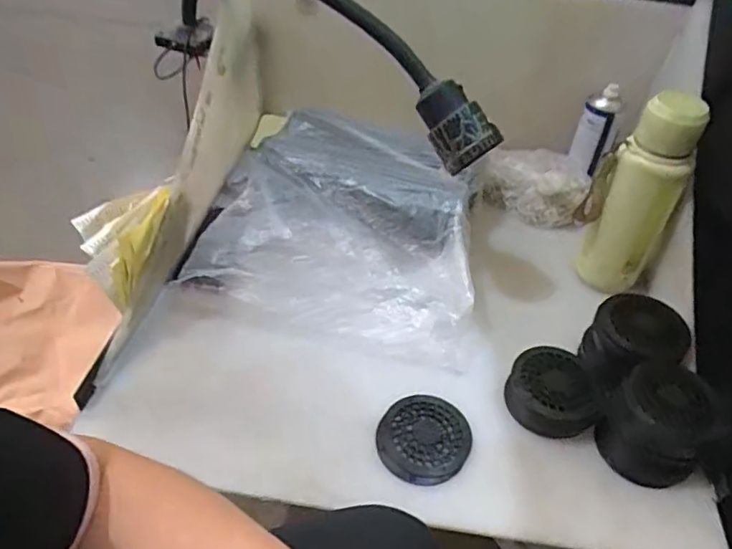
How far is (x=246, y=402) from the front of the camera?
62.8 cm

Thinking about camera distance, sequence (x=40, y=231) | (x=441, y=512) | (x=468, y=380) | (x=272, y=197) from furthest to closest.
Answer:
(x=40, y=231) → (x=272, y=197) → (x=468, y=380) → (x=441, y=512)

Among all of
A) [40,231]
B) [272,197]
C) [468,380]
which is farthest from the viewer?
[40,231]

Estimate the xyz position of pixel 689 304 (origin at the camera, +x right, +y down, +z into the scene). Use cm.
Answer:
(38.5, 3.6, 66.9)

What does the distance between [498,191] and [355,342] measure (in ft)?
1.266

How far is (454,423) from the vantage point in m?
0.632

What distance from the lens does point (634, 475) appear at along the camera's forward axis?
1.934 feet

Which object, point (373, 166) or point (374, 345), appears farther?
point (373, 166)

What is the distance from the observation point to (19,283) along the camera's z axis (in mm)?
1153

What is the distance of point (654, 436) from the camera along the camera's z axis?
576 mm

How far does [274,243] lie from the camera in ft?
2.340

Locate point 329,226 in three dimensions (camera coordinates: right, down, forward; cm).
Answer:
(-4.8, -6.4, 75.3)

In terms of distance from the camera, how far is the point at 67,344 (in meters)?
1.233

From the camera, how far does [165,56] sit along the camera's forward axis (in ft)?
2.834

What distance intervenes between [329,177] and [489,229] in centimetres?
26.2

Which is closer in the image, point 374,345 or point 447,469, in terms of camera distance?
point 447,469

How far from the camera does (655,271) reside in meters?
0.756

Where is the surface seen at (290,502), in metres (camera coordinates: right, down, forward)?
(-0.075, 0.227, 0.571)

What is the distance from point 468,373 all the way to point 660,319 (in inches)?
9.25

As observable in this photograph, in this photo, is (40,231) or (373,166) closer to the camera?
(373,166)

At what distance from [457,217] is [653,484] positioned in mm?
388

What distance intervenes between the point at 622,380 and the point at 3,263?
1.148 meters

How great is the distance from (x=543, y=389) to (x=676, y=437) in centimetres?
13.6
